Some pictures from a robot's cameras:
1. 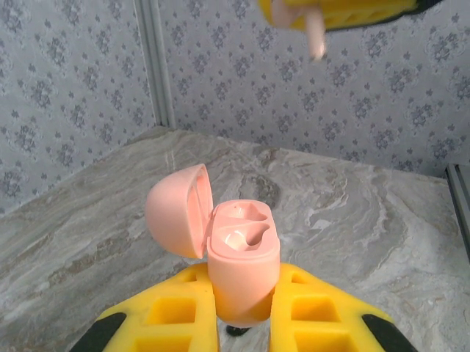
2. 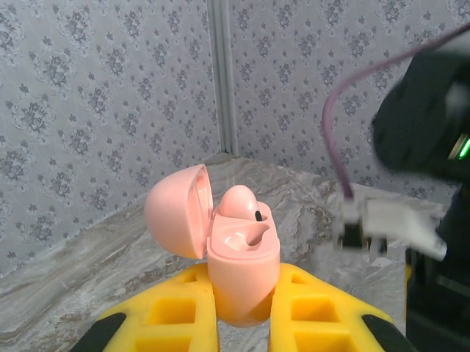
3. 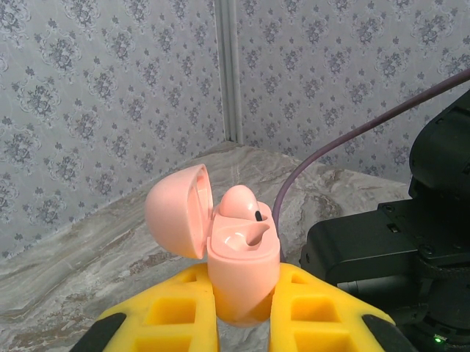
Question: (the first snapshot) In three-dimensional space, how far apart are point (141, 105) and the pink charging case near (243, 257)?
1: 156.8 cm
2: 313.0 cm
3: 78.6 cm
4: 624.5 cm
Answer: 3

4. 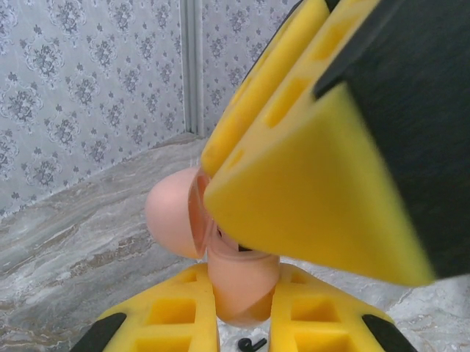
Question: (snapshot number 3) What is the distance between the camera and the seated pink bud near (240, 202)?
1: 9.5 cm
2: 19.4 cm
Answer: 1

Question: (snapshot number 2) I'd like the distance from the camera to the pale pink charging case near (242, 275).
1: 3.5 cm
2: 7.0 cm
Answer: 2

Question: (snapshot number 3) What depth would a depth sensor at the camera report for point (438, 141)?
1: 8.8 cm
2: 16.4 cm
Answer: 2

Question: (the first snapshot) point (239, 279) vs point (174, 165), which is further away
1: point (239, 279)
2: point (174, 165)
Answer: 2

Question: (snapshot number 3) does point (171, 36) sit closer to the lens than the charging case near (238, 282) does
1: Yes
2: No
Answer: 2

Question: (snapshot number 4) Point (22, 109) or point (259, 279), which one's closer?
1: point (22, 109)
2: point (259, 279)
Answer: 2

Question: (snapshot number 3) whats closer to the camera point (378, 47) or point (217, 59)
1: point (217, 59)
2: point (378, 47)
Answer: 2

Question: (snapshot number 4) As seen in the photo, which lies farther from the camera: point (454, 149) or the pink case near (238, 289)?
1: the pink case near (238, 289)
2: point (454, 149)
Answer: 1

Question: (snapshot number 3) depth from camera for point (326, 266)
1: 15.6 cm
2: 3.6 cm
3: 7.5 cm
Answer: 1

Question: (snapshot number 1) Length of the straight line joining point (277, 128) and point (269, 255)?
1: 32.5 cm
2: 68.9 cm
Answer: 2

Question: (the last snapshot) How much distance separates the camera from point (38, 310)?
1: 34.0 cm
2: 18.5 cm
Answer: 1

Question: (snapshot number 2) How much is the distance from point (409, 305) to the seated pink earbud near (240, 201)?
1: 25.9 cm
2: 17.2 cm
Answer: 2

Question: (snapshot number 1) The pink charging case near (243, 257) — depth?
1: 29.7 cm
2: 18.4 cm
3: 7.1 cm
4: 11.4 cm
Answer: 3

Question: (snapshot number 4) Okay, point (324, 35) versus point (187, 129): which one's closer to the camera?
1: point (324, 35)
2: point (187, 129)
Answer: 1

